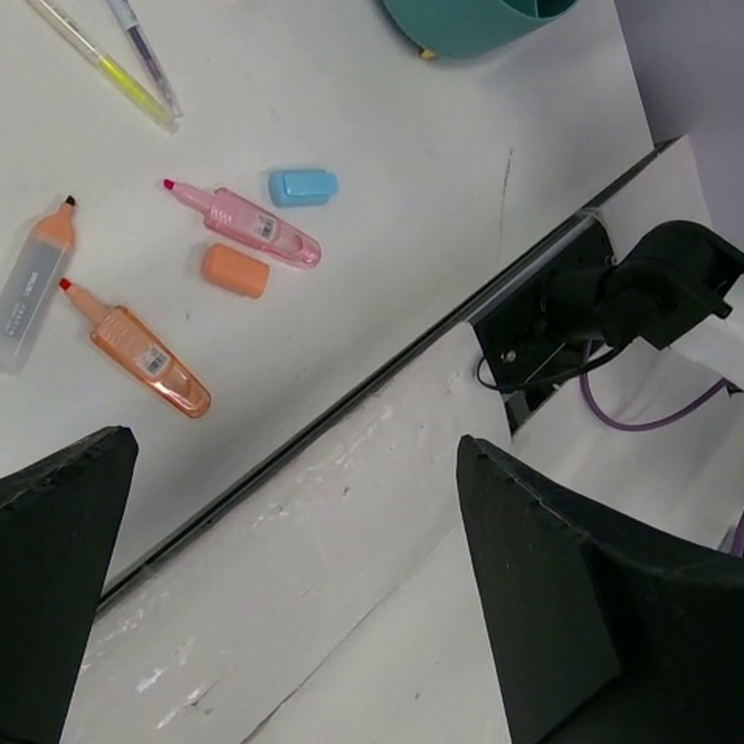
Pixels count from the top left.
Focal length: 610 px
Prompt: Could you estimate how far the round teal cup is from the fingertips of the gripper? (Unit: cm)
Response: 38.9 centimetres

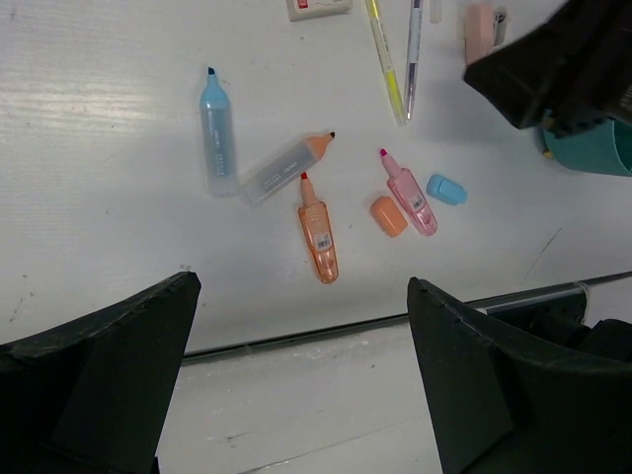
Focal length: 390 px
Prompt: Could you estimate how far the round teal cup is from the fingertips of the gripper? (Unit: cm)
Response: 41.0 centimetres

